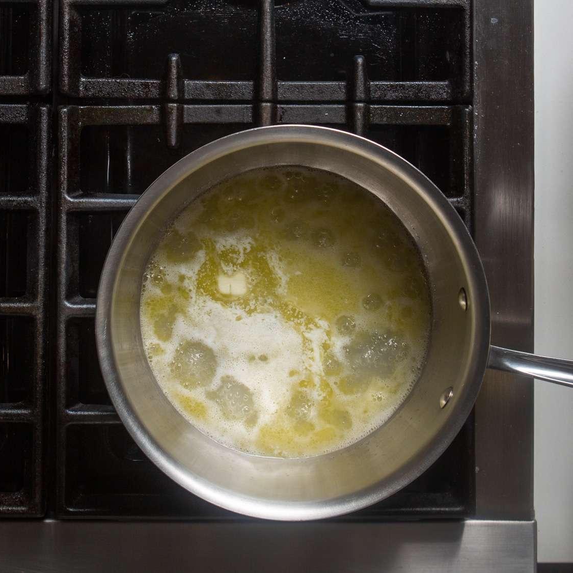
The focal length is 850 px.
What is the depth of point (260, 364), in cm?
53.8
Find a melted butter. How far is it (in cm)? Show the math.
Pixel: (285, 311)
Edge pixels: (149, 264), (423, 360)
Apparent span = sqrt((423 - 149)^2 + (360 - 264)^2) = 290 px
Real span: about 18.3 cm
Depth = focal length * real span / apparent span = 850 * 18.3 / 290 = 53.6 cm
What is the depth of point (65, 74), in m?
0.519
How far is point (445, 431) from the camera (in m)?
0.490
